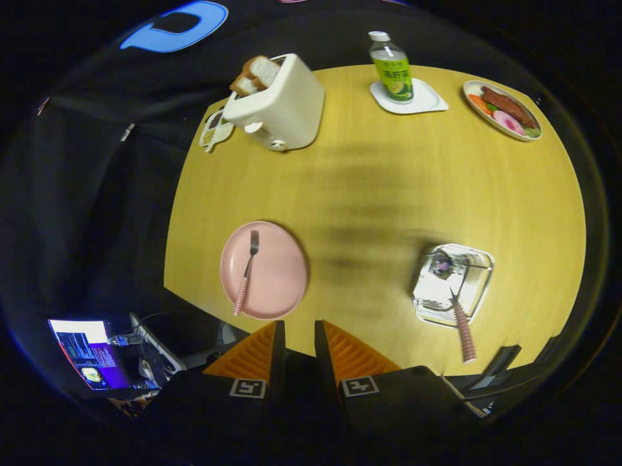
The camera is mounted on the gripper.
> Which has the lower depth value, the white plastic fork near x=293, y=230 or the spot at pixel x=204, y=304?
no white plastic fork in view
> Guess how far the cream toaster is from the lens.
about 293 mm
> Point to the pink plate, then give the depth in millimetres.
x=285, y=284, 391 mm
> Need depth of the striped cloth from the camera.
no striped cloth visible
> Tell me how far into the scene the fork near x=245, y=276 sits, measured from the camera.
about 418 mm
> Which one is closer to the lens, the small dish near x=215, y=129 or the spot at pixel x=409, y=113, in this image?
the spot at pixel x=409, y=113
